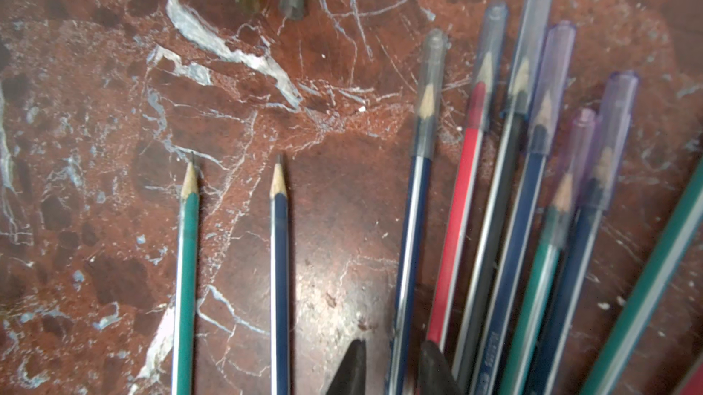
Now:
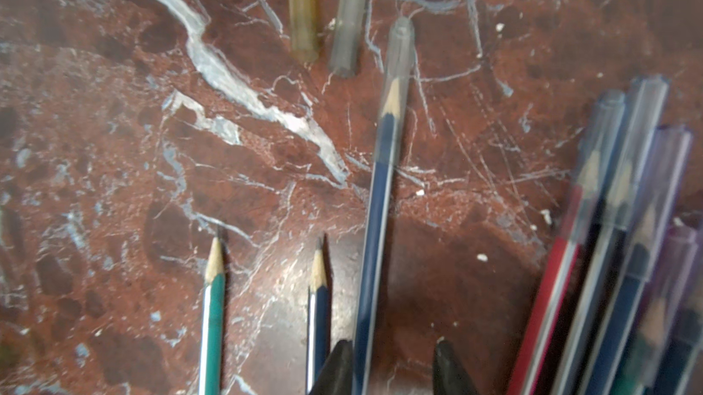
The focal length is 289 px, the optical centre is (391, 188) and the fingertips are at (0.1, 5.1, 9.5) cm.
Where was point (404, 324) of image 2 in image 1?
[353, 224]
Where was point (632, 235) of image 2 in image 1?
[534, 119]
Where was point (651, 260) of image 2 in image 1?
[549, 137]
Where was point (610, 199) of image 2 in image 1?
[510, 90]
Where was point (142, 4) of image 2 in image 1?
out of view
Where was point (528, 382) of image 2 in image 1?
[454, 257]
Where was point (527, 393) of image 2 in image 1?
[455, 272]
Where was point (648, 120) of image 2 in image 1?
[538, 22]
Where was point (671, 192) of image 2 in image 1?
[562, 78]
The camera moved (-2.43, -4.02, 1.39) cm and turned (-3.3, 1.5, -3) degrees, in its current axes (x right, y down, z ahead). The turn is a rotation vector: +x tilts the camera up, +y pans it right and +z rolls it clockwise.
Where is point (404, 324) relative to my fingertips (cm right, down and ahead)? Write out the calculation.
In image 1: (353, 224)
Lens distortion: small
With the camera's turn undone = (353, 224) rotated by (3.3, -1.5, 3) degrees = (344, 205)
Parallax in y = 205 - 324 = -119 px
Pixels from centre = 205 - 188 = 17 px
Depth = (focal length * move down - pixels from centre * move ahead) / parallax = (289 * (-4.02) - 17 * 1.39) / (-119) = (-1161.78 - 23.63) / (-119) = -1185.41 / (-119) = 10.0 cm
Right of the camera: about 0.4 cm
Down from the camera: about 4.4 cm
From the fingertips = (right, down, depth) - fingertips = (0.4, 4.4, 10.0) - (0.1, 5.1, 9.5) = (0.3, -0.7, 0.5) cm
Between the fingers? maybe
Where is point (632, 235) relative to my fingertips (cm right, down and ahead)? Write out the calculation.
In image 1: (534, 119)
Lens distortion: small
With the camera's turn undone = (534, 119) rotated by (3.3, -1.5, 3) degrees = (531, 110)
Parallax in y = 110 - 235 = -125 px
Pixels from centre = 110 - 188 = -78 px
Depth = (focal length * move down - pixels from centre * move ahead) / parallax = (289 * (-4.02) - (-78) * 1.39) / (-125) = (-1161.78 - (-108.42)) / (-125) = -1053.36 / (-125) = 8.4 cm
Right of the camera = (x - centre x) * depth / focal length = (632 - 391) * 8.4 / 289 = 7.0 cm
Down from the camera = (y - centre y) * depth / focal length = (235 - 188) * 8.4 / 289 = 1.4 cm
From the fingertips = (right, down, depth) - fingertips = (7.0, 1.4, 8.4) - (0.1, 5.1, 9.5) = (6.9, -3.7, -1.1) cm
Between the fingers? no
